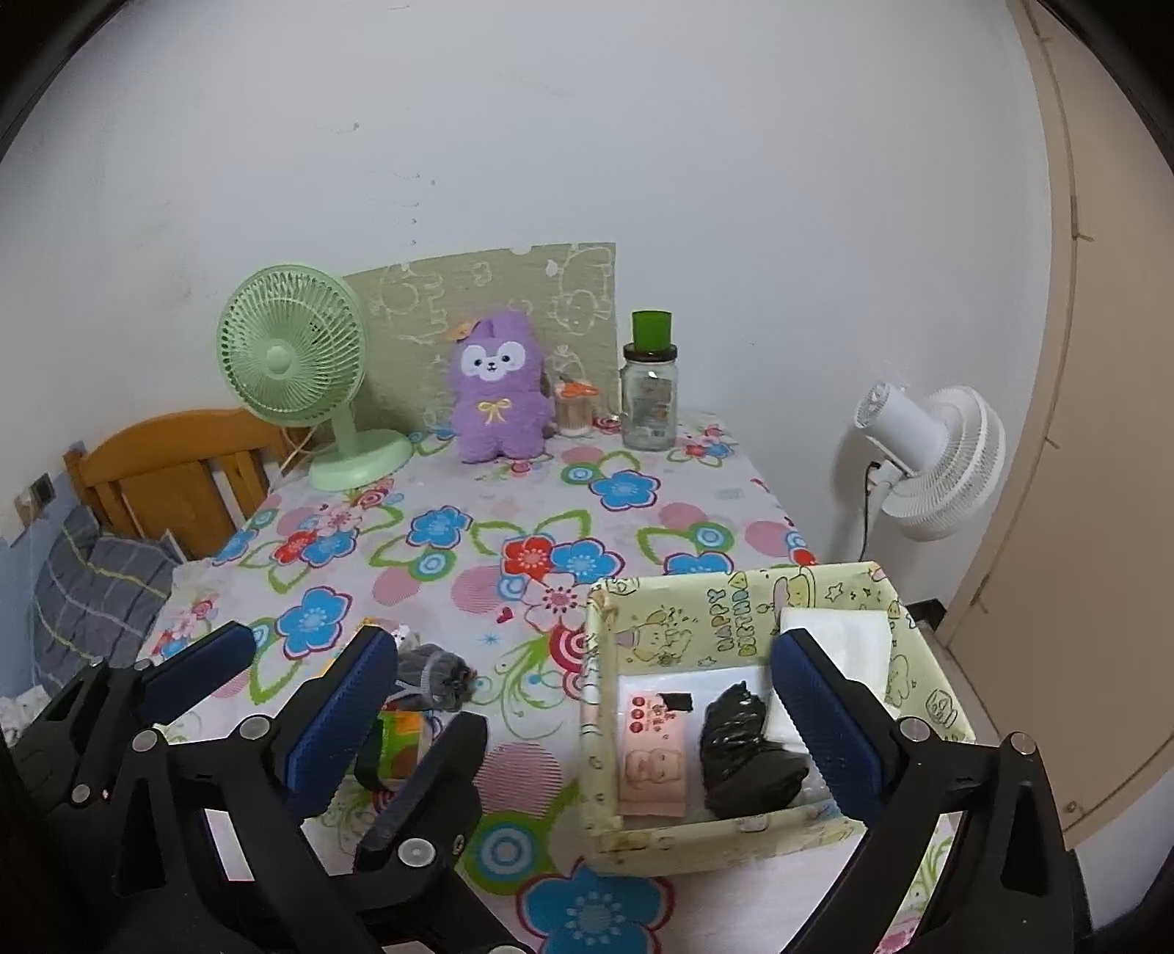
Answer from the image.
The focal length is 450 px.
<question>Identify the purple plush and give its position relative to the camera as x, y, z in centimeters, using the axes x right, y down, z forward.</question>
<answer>(-10.8, -15.5, 59.3)</answer>
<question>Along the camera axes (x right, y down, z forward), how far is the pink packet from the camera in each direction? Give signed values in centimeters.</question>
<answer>(4.2, 15.8, 23.9)</answer>
